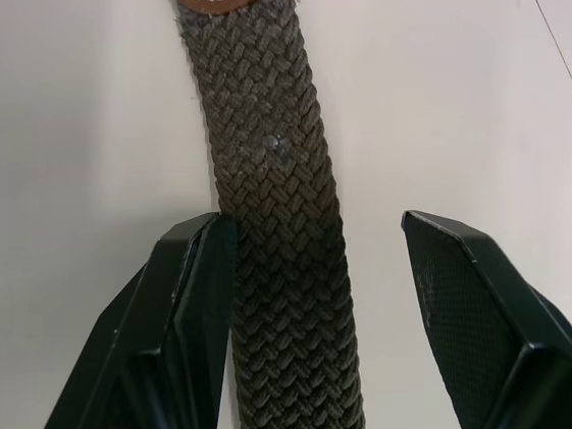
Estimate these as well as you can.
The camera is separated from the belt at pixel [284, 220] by 0.10 m.
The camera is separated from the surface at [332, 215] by 0.10 m.
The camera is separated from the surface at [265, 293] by 0.09 m.
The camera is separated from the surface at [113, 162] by 0.11 m.
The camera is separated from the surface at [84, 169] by 0.10 m.
